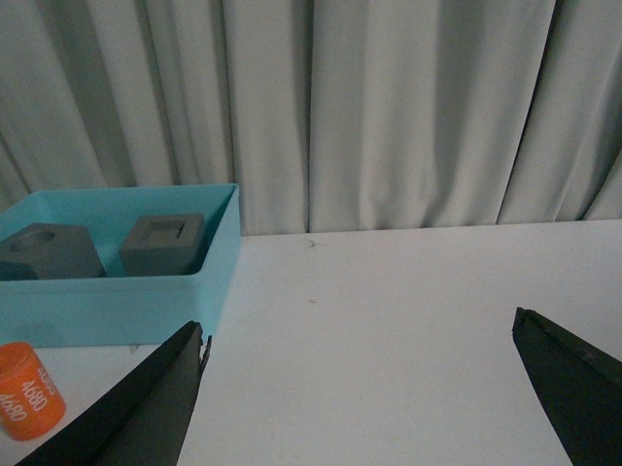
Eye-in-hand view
**where's the orange cylinder relative to the fingertips? xyz in cm, axes x right, y down, z forward**
(-25.4, 12.1, 23.6)

